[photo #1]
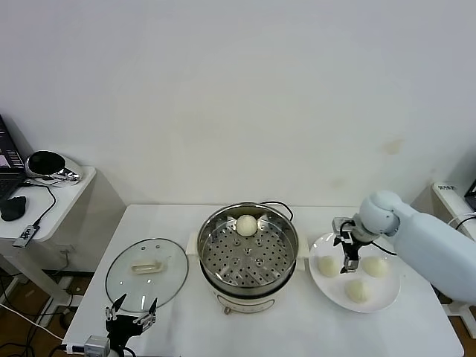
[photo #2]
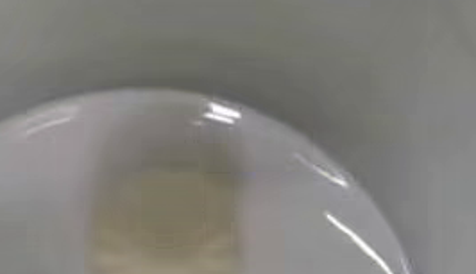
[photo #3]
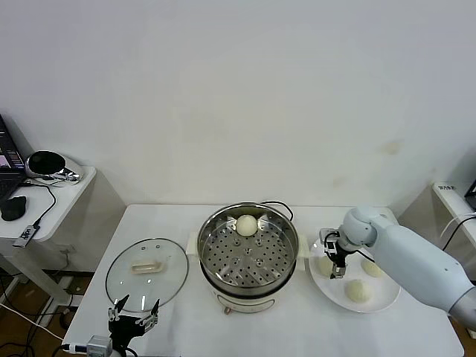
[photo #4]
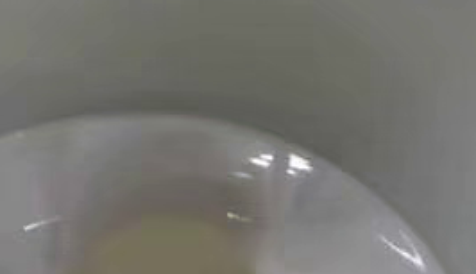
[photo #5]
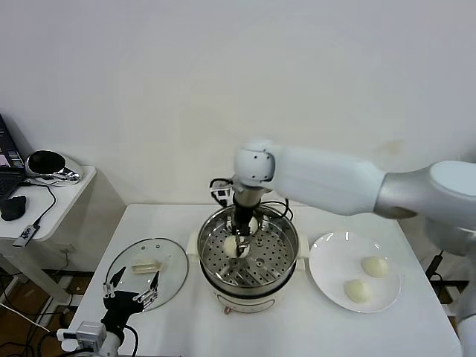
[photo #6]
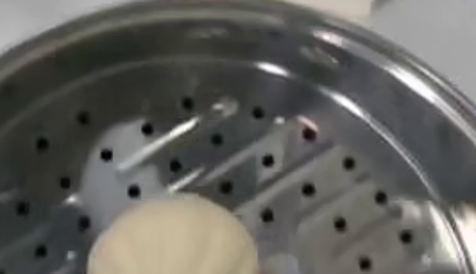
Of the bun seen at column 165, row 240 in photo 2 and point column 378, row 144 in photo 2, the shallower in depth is the bun seen at column 165, row 240 in photo 2.
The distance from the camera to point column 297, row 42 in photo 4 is 26.4 cm.
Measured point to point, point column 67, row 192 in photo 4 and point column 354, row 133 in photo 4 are 13.0 cm apart.
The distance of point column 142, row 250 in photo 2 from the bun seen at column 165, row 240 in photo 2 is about 1.3 cm.
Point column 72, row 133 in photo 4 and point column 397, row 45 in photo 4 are 15.2 cm apart.
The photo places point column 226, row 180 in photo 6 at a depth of 29.8 cm.
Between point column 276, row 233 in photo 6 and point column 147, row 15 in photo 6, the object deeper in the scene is point column 276, row 233 in photo 6.
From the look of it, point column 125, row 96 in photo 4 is 24.1 cm from the camera.
